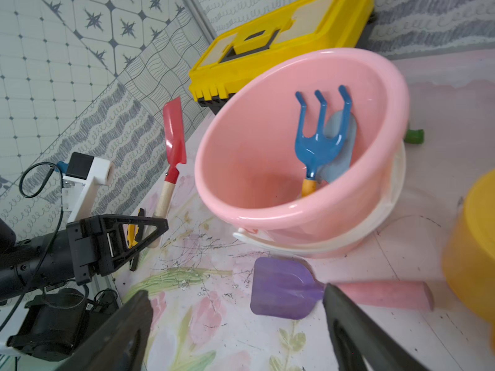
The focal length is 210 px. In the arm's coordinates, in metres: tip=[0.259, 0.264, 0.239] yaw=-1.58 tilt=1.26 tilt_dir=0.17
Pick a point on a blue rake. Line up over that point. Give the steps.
Blue rake: at (316, 141)
Going straight down, the gripper lands at: (331, 354)
Gap right in the picture ≈ 0.062 m (measured parallel to the ground, though from here the point appears left of the landing spot)
Gap up in the picture ≈ 0.200 m
Picture right, in the arm's axes = (cos(yaw), sin(yaw)) = (cos(-1.58), sin(-1.58)) = (-0.009, -1.000)
Picture up, in the arm's axes = (-sin(yaw), cos(yaw)) = (1.000, -0.009)
Move = gap right × picture right + gap up × picture up = 0.062 × (-0.009, -1.000) + 0.200 × (1.000, -0.009) = (0.199, -0.064) m
New position = tip + move = (0.259, 0.264) + (0.199, -0.064) = (0.458, 0.200) m
Distance to move = √(0.199² + (-0.064)²) = 0.209 m
Lined up before the move (within 0.02 m)? 0.209 ≥ 0.02, so no
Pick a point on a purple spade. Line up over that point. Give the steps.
Purple spade: at (284, 288)
Going straight down, the gripper lands at: (331, 354)
Gap right in the picture ≈ -0.042 m
Gap up in the picture ≈ 0.071 m
Picture right, in the arm's axes = (cos(yaw), sin(yaw)) = (cos(-1.58), sin(-1.58)) = (-0.009, -1.000)
Picture up, in the arm's axes = (-sin(yaw), cos(yaw)) = (1.000, -0.009)
Move = gap right × picture right + gap up × picture up = -0.042 × (-0.009, -1.000) + 0.071 × (1.000, -0.009) = (0.071, 0.041) m
New position = tip + move = (0.259, 0.264) + (0.071, 0.041) = (0.330, 0.305) m
Distance to move = √(0.071² + 0.041²) = 0.082 m
Lined up before the move (within 0.02 m)? 0.082 ≥ 0.02, so no
